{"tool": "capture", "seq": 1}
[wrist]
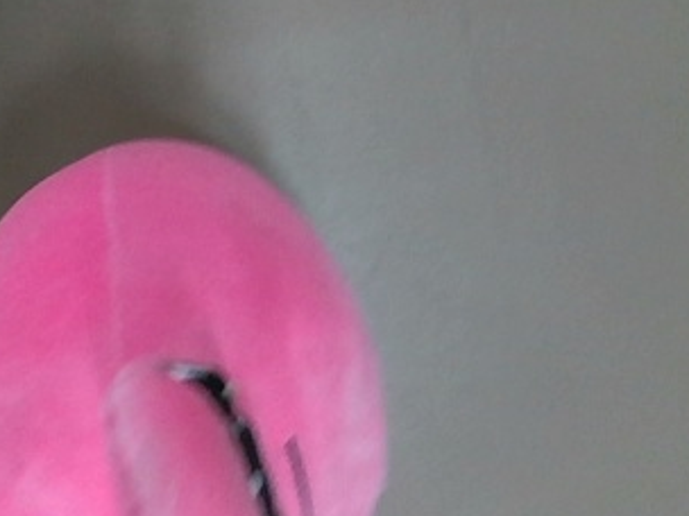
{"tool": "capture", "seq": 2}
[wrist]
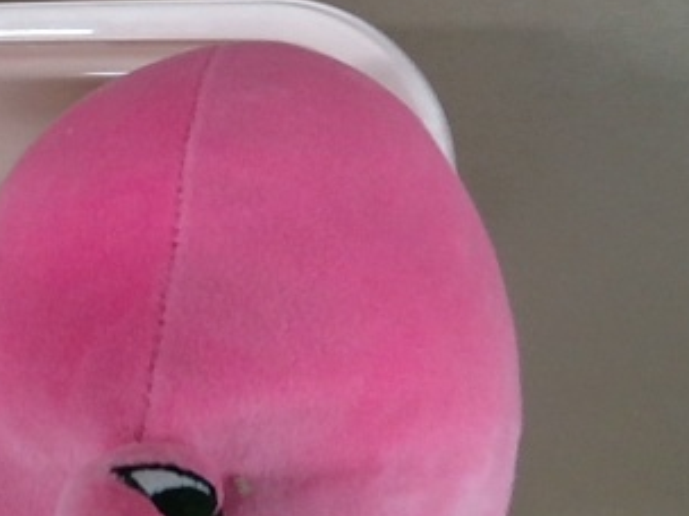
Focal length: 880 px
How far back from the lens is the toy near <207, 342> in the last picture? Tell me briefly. Close to 152 millimeters.
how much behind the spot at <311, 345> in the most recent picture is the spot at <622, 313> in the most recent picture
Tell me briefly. Around 270 millimeters, I think.
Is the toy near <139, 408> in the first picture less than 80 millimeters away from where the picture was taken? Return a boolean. False
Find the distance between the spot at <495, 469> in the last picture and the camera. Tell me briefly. It's 180 millimeters away.
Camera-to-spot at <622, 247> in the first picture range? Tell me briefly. 383 millimeters, roughly.
